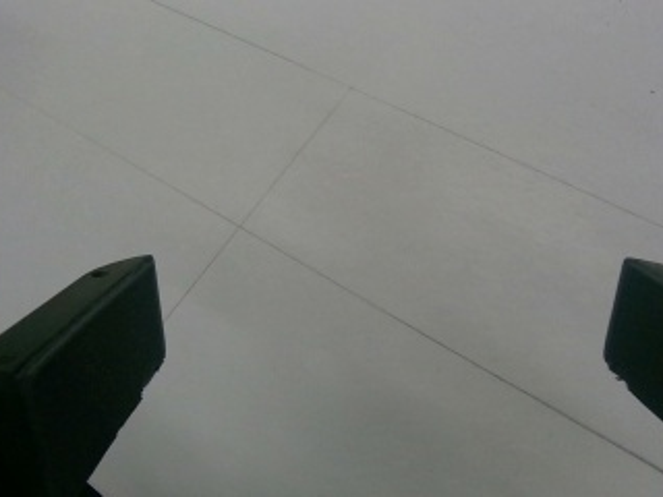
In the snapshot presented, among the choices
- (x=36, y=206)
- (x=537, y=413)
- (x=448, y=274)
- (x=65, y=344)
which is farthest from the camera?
(x=36, y=206)

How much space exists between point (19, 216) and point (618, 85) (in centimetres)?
29.5

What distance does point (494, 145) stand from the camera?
0.21 meters

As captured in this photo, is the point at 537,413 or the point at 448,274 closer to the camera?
the point at 537,413

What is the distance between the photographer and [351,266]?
189mm

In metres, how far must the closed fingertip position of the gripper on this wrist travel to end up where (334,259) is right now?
0.08

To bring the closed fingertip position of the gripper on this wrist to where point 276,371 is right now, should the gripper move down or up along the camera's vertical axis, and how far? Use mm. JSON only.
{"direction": "down", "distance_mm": 41}

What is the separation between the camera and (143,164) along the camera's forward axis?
0.22 metres

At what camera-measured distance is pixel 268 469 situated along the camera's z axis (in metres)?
0.16

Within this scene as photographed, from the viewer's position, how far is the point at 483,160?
0.21m

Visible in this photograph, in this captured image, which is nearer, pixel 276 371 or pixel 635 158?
pixel 276 371

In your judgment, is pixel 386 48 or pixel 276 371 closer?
pixel 276 371

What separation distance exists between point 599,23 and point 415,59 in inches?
4.07

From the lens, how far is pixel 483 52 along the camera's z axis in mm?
234

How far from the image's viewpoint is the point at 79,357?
2.59 inches

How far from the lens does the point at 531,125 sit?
0.21 m

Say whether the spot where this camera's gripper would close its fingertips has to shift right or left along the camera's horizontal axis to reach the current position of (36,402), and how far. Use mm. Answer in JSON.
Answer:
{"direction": "left", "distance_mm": 48}

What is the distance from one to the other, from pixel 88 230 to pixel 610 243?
0.746ft

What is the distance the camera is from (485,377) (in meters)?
0.17

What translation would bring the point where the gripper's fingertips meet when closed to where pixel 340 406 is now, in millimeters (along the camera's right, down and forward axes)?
(-8, 52, 54)

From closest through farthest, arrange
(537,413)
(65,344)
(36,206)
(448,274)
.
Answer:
(65,344)
(537,413)
(448,274)
(36,206)

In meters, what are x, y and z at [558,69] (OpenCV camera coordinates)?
(0.116, -0.092, 0.227)

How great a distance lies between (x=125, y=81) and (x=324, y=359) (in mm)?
182

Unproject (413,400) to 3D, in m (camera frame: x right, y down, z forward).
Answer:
(0.030, 0.056, 0.166)

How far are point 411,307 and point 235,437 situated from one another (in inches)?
3.25

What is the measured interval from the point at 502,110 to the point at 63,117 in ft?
0.73

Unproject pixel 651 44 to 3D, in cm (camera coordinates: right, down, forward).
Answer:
(16.8, -10.7, 23.0)
